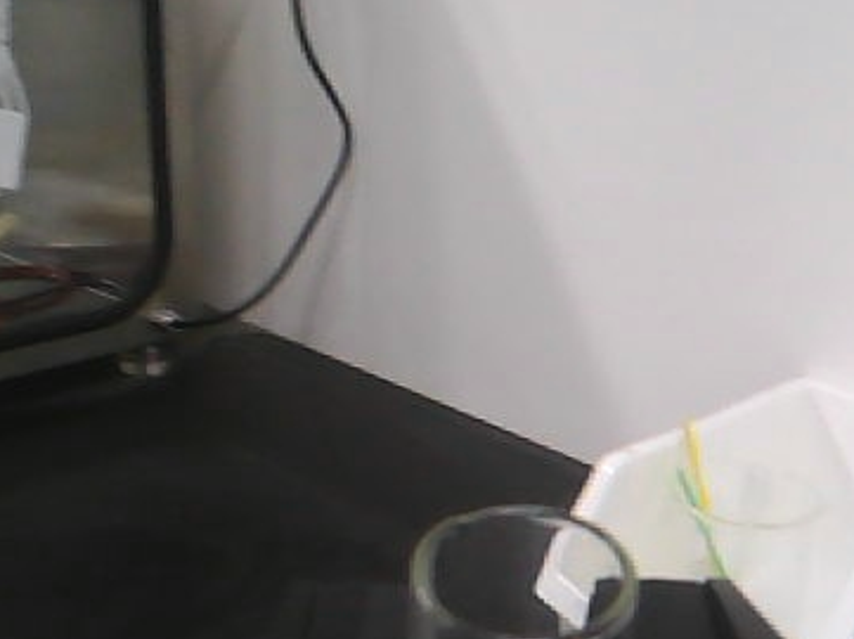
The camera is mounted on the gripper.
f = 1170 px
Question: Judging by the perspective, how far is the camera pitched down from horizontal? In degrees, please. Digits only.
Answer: 17

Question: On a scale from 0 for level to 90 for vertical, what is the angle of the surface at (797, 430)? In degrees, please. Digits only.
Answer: 47

